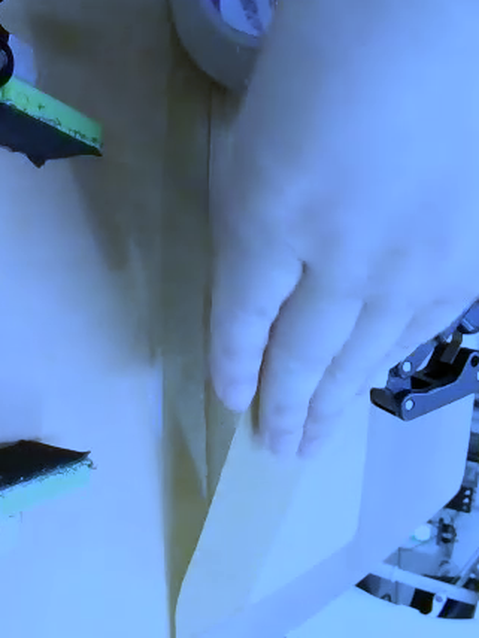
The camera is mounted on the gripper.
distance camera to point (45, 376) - 14.4 cm
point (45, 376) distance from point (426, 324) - 10.3 cm
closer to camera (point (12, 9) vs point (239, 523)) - point (12, 9)
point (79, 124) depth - 12.2 cm
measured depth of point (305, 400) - 15.6 cm
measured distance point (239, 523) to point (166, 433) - 4.9 cm
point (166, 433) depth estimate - 18.0 cm
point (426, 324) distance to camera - 13.4 cm
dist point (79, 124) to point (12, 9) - 4.5 cm
